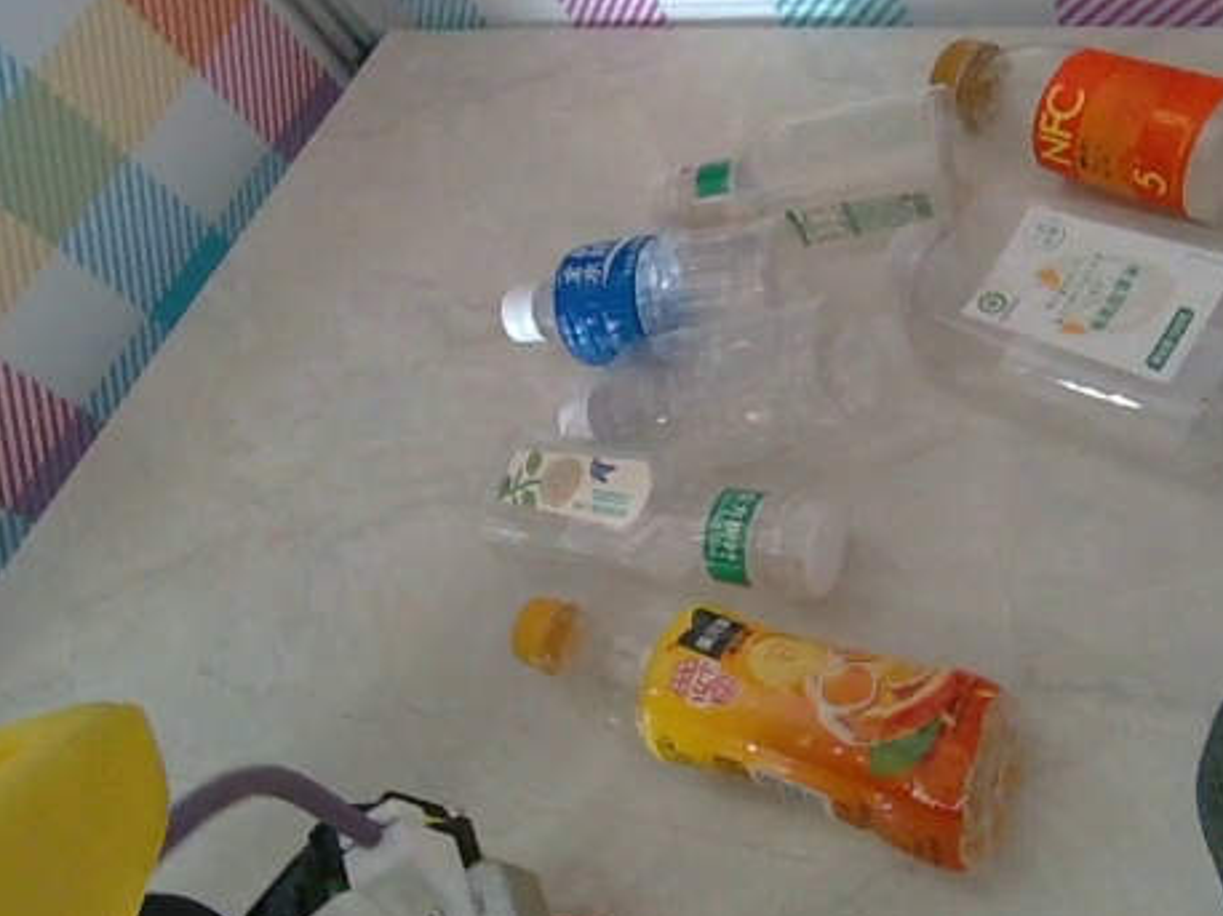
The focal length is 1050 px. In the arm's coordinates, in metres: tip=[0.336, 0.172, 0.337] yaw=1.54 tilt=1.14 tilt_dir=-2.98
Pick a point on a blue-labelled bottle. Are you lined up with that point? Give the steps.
Blue-labelled bottle: pixel (628, 287)
Where the gripper would land if lowered straight down: below the picture
Gap right in the picture ≈ -0.131 m
Gap up in the picture ≈ 0.307 m
Picture right, in the arm's axes = (cos(yaw), sin(yaw)) = (cos(1.54), sin(1.54)) = (0.031, 1.000)
Picture up, in the arm's axes = (-sin(yaw), cos(yaw)) = (-1.000, 0.031)
Move = gap right × picture right + gap up × picture up = -0.131 × (0.031, 1.000) + 0.307 × (-1.000, 0.031) = (-0.311, -0.121) m
New position = tip + move = (0.336, 0.172) + (-0.311, -0.121) = (0.025, 0.051) m
Length of the move = √((-0.311)² + (-0.121)²) = 0.334 m
Lined up (within 0.02 m)? 0.334 ≥ 0.02, so no
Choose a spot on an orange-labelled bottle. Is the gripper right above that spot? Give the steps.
Orange-labelled bottle: pixel (1106, 126)
Where the gripper would land if lowered straight down: below the picture
Gap right in the picture ≈ 0.094 m
Gap up in the picture ≈ 0.323 m
Picture right, in the arm's axes = (cos(yaw), sin(yaw)) = (cos(1.54), sin(1.54)) = (0.031, 1.000)
Picture up, in the arm's axes = (-sin(yaw), cos(yaw)) = (-1.000, 0.031)
Move = gap right × picture right + gap up × picture up = 0.094 × (0.031, 1.000) + 0.323 × (-1.000, 0.031) = (-0.320, 0.104) m
New position = tip + move = (0.336, 0.172) + (-0.320, 0.104) = (0.016, 0.276) m
Length of the move = √((-0.320)² + 0.104²) = 0.336 m
Lined up (within 0.02 m)? 0.336 ≥ 0.02, so no
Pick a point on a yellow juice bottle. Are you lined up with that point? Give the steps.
Yellow juice bottle: pixel (813, 725)
Where the gripper would land if lowered straight down: below the picture
Gap right in the picture ≈ -0.059 m
Gap up in the picture ≈ 0.089 m
Picture right, in the arm's axes = (cos(yaw), sin(yaw)) = (cos(1.54), sin(1.54)) = (0.031, 1.000)
Picture up, in the arm's axes = (-sin(yaw), cos(yaw)) = (-1.000, 0.031)
Move = gap right × picture right + gap up × picture up = -0.059 × (0.031, 1.000) + 0.089 × (-1.000, 0.031) = (-0.091, -0.056) m
New position = tip + move = (0.336, 0.172) + (-0.091, -0.056) = (0.245, 0.116) m
Length of the move = √((-0.091)² + (-0.056)²) = 0.107 m
Lined up (within 0.02 m)? 0.107 ≥ 0.02, so no
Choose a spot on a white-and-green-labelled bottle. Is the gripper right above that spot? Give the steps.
White-and-green-labelled bottle: pixel (666, 511)
Where the gripper would land if lowered straight down: below the picture
Gap right in the picture ≈ -0.116 m
Gap up in the picture ≈ 0.186 m
Picture right, in the arm's axes = (cos(yaw), sin(yaw)) = (cos(1.54), sin(1.54)) = (0.031, 1.000)
Picture up, in the arm's axes = (-sin(yaw), cos(yaw)) = (-1.000, 0.031)
Move = gap right × picture right + gap up × picture up = -0.116 × (0.031, 1.000) + 0.186 × (-1.000, 0.031) = (-0.190, -0.110) m
New position = tip + move = (0.336, 0.172) + (-0.190, -0.110) = (0.146, 0.062) m
Length of the move = √((-0.190)² + (-0.110)²) = 0.220 m
Lined up (within 0.02 m)? 0.220 ≥ 0.02, so no
